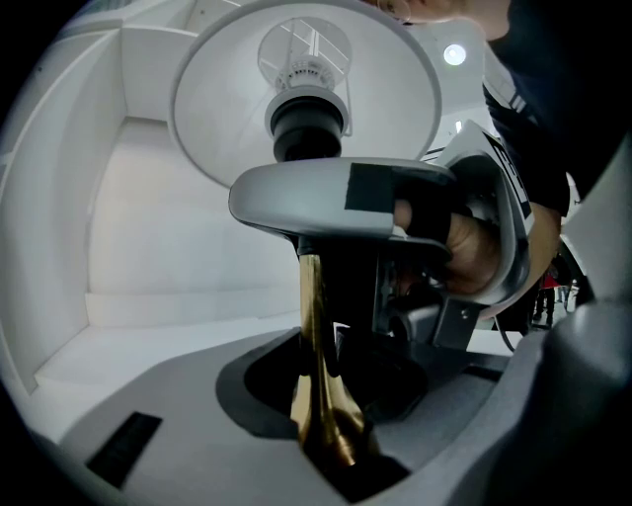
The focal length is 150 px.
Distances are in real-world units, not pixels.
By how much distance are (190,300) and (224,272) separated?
0.356 ft

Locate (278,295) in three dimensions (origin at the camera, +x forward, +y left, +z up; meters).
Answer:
(0.447, 0.122, -0.137)

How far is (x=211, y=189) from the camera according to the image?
31.4 centimetres

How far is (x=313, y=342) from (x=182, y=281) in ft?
1.15

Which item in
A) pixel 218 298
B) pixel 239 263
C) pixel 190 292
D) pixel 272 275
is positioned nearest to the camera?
pixel 190 292

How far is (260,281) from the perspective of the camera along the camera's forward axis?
40.7 cm

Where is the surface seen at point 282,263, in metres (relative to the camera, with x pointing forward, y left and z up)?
(0.462, 0.111, -0.035)

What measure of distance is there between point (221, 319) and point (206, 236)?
209 mm

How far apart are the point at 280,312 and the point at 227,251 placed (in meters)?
0.24

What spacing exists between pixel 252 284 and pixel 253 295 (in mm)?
31

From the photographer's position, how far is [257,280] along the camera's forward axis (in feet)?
1.31

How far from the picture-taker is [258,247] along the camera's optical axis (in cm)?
40.6

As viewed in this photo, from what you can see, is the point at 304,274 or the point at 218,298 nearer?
the point at 304,274

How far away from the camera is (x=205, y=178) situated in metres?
0.30

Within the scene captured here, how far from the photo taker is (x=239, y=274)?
36.6 cm

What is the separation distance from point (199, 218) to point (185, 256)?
95 millimetres

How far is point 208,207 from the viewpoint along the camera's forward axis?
31.2 cm

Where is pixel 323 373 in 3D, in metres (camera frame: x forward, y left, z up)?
(0.083, -0.004, -0.080)

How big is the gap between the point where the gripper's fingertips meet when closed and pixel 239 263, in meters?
0.34

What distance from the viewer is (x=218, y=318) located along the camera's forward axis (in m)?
0.31

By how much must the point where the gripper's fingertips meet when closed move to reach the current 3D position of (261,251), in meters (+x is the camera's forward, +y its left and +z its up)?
(0.304, 0.172, 0.056)

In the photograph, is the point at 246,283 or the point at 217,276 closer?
the point at 217,276

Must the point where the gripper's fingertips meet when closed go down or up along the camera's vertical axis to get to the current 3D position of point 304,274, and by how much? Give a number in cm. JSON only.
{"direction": "up", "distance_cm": 4.0}

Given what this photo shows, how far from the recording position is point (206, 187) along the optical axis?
304 mm

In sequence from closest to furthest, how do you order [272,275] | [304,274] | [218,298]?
[304,274], [218,298], [272,275]
